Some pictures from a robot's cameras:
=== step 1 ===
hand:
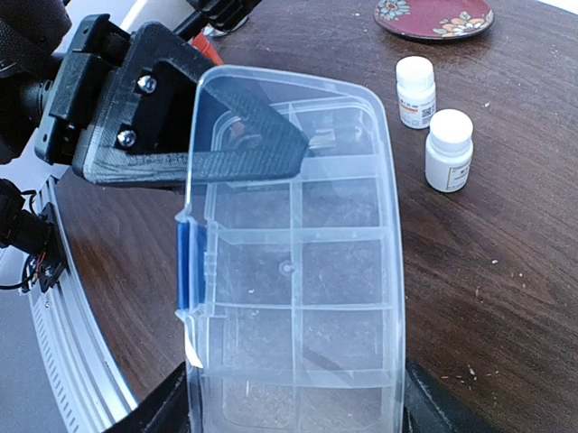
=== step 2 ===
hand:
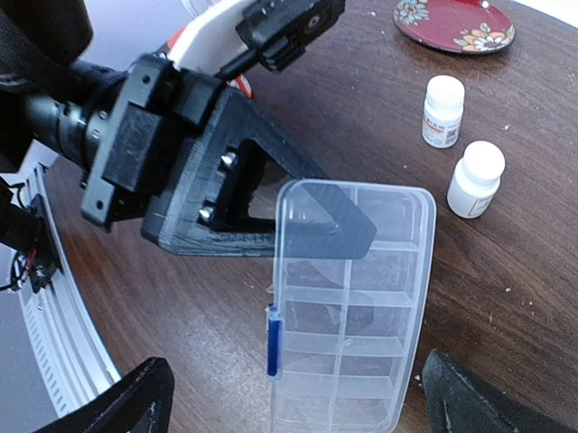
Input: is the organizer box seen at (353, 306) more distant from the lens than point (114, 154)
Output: yes
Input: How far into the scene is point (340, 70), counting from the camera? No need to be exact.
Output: 318 mm
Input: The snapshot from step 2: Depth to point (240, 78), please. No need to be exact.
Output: 309 mm
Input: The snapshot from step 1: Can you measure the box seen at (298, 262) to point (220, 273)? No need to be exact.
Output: 24 mm
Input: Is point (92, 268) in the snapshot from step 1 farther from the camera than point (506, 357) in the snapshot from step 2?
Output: yes
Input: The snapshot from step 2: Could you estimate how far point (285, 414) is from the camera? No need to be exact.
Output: 115 mm
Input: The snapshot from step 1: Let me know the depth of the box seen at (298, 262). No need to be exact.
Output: 93 mm
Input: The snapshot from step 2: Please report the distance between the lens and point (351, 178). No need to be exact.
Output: 256 mm
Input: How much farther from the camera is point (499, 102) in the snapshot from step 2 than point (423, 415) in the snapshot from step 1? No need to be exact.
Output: 181 mm
